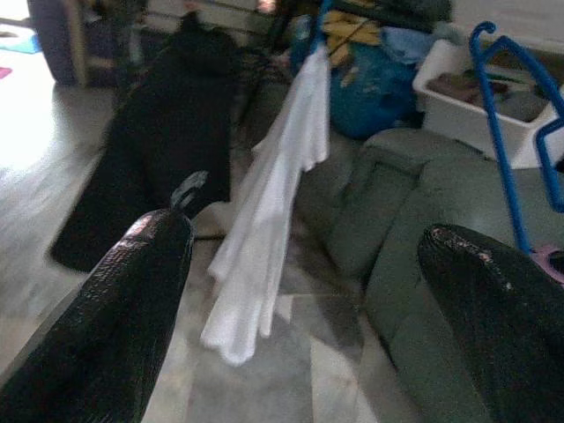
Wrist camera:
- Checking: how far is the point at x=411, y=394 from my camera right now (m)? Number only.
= 0.978
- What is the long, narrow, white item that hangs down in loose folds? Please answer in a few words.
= A piece of hanging fabric
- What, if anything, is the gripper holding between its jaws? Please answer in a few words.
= Nothing; the jaws are open
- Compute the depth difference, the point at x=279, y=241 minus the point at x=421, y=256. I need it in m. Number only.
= 0.678
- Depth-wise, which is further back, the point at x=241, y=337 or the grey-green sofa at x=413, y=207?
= grey-green sofa at x=413, y=207
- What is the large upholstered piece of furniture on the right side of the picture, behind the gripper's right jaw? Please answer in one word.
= Sofa
